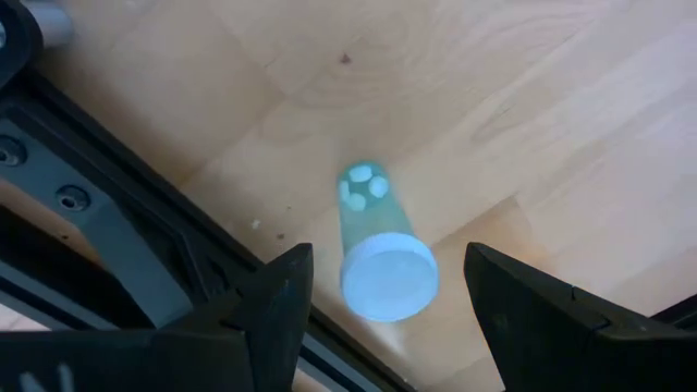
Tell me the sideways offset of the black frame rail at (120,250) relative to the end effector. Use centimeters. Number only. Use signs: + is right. -8.3
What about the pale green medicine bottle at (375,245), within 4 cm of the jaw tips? Yes.
